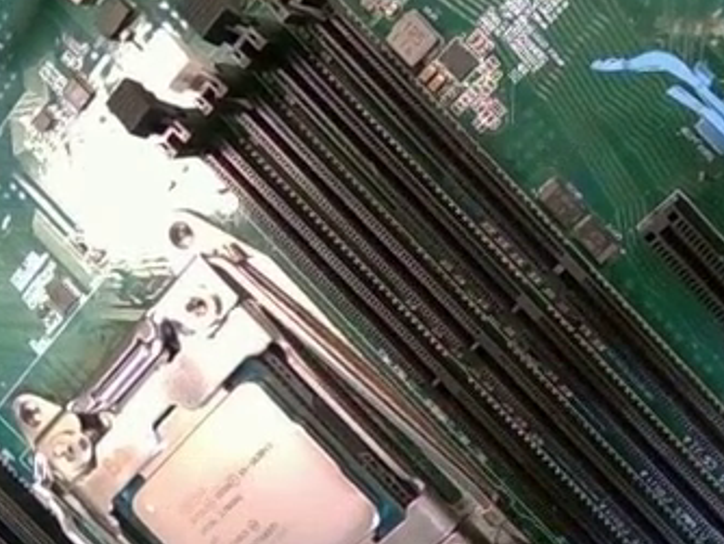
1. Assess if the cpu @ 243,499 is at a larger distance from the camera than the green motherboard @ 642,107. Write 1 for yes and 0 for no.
1
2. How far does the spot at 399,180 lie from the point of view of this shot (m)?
0.150 meters.
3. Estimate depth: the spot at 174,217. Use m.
0.170 meters.
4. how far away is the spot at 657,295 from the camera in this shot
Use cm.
14.3 centimeters.
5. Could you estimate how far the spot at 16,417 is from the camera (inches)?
7.5 inches.
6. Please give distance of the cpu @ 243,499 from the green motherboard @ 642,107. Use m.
0.104 meters.
